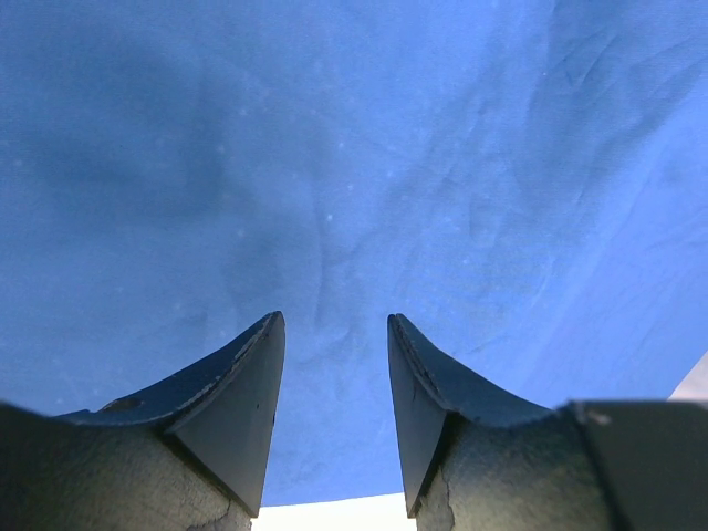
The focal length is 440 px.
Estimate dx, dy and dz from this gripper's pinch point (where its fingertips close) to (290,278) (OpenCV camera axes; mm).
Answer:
(-24, -13, 56)

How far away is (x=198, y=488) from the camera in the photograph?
69mm

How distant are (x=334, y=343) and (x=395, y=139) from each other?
4.17 inches

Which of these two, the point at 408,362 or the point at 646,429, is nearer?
the point at 646,429

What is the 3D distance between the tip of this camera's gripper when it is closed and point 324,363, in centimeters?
8.8

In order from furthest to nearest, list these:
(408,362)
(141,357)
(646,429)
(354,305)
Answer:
(354,305)
(141,357)
(408,362)
(646,429)

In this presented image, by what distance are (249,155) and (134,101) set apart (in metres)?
0.044

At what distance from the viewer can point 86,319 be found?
0.576ft

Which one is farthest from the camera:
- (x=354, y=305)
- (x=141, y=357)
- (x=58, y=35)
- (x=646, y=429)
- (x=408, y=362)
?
(x=354, y=305)

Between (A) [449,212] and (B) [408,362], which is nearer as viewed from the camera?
(B) [408,362]

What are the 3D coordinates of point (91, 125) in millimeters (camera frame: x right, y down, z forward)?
(-87, -48, 143)

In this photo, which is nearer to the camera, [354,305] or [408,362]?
[408,362]

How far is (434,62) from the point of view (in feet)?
0.613

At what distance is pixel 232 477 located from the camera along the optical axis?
0.087 metres

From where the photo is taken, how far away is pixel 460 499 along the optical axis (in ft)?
0.199

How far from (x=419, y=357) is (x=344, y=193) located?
11.3 cm

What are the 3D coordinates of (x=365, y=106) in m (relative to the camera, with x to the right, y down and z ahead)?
(0.006, -0.069, 0.184)

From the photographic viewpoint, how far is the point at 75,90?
0.445 ft

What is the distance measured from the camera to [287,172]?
0.184m

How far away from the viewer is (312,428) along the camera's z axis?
0.248m

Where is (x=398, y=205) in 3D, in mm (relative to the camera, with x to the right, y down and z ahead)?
(22, -31, 208)

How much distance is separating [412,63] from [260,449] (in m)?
0.160

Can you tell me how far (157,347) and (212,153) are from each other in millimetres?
91

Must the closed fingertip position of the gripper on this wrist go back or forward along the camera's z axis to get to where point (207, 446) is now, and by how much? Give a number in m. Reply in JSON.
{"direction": "back", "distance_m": 0.076}

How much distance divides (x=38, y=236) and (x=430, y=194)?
0.162 metres

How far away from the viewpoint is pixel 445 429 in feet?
0.200

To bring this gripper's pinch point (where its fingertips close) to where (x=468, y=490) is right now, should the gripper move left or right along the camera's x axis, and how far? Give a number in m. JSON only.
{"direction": "right", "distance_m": 0.021}
